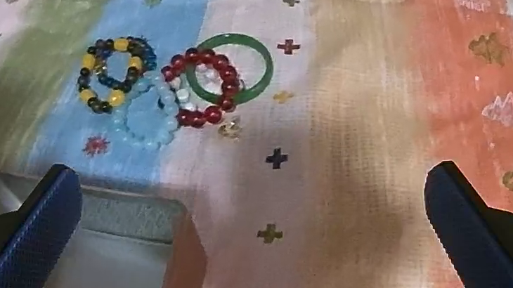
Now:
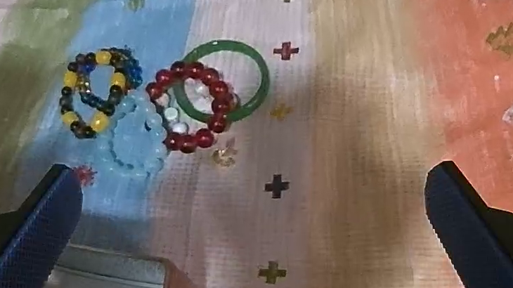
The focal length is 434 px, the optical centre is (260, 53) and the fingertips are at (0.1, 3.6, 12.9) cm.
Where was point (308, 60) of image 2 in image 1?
[308, 54]
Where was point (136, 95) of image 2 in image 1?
[152, 76]
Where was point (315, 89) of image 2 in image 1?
[313, 79]
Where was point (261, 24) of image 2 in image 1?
[266, 23]
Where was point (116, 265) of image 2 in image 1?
[124, 224]
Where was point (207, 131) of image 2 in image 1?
[216, 108]
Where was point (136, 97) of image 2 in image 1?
[152, 78]
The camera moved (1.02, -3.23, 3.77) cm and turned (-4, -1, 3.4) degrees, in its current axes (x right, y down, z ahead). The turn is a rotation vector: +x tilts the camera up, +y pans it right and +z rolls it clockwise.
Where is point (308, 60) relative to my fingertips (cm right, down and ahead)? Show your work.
In image 1: (308, 54)
Lens distortion: small
Corrected for the turn = (308, 54) rotated by (4, 1, -3.4) degrees = (315, 21)
Parallax in y = 21 - 60 = -39 px
Pixels from centre = 21 - 53 = -32 px
Depth = (focal length × move down - pixels from centre × move ahead) / parallax = (434 × (-3.23) - (-32) × 3.77) / (-39) = (-1401.82 - (-120.64)) / (-39) = -1281.18 / (-39) = 32.9 cm
Right of the camera = (x - centre x) × depth / focal length = (308 - 260) × 32.9 / 434 = 3.6 cm
Down from the camera = (y - centre y) × depth / focal length = (60 - 53) × 32.9 / 434 = 0.5 cm
Offset = (right, down, depth) - fingertips = (3.6, 0.5, 32.9) - (0.1, 3.6, 12.9) = (3.5, -3.1, 20.0) cm
Between the fingers? no
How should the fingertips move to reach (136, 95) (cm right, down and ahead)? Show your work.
In image 1: (152, 76)
Lens distortion: small
Corrected for the turn = (152, 76) rotated by (4, 1, -3.4) degrees = (161, 52)
Parallax in y = 52 - 95 = -43 px
Pixels from centre = 52 - 53 = -1 px
Depth = (focal length × move down - pixels from centre × move ahead) / parallax = (434 × (-3.23) - (-1) × 3.77) / (-43) = (-1401.82 - (-3.77)) / (-43) = -1398.05 / (-43) = 32.5 cm
Right of the camera ≈ -9.6 cm
Down from the camera ≈ 3.3 cm
Offset = (right, down, depth) - fingertips = (-9.6, 3.3, 32.5) - (0.1, 3.6, 12.9) = (-9.7, -0.3, 19.6) cm
Between the fingers? no
